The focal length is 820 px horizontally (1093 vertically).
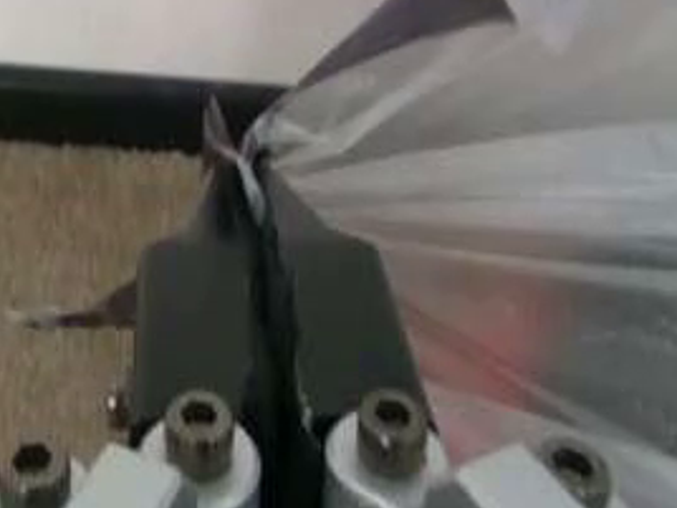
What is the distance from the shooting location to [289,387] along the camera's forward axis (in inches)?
4.04

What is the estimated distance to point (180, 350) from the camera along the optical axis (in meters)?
0.10

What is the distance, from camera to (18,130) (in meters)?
0.47

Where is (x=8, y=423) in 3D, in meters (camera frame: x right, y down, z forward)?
(-0.174, 0.068, 0.413)

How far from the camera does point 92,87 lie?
1.511ft

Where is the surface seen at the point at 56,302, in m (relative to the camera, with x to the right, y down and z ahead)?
(-0.160, 0.021, 0.447)

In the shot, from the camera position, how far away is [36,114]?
46.3 cm

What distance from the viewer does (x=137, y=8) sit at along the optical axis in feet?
1.40

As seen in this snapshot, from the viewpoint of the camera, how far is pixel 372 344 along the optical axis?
0.355 feet

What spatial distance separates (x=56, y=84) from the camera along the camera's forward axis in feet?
1.49

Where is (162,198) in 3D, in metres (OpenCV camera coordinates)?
(-0.109, -0.026, 0.498)

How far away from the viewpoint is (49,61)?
44.2 centimetres
